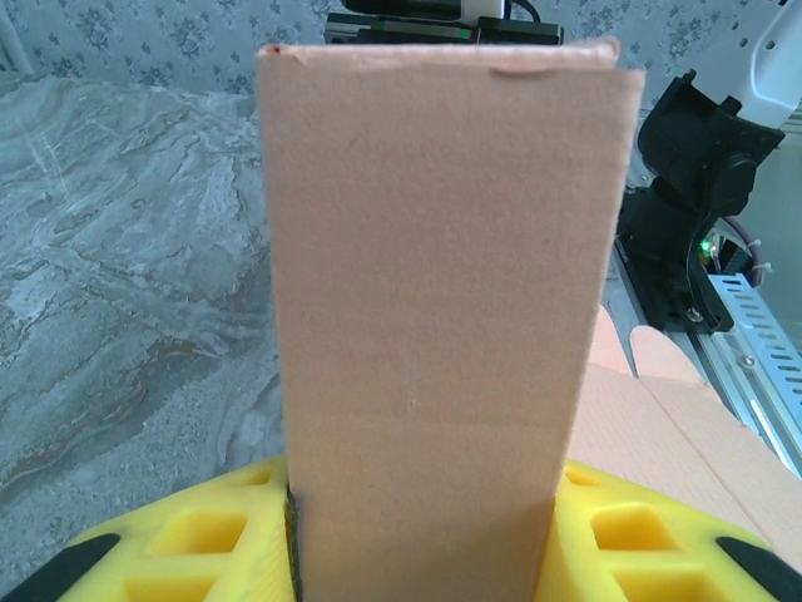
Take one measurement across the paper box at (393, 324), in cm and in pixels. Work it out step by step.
Actual span ≈ 3.9 cm
Opposite edges: (277, 326), (594, 321)
Span in the image = sqrt((594 - 277)^2 + (326 - 321)^2) = 317 px
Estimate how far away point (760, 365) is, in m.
0.39
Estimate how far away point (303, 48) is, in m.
0.05
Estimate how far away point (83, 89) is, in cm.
57.3
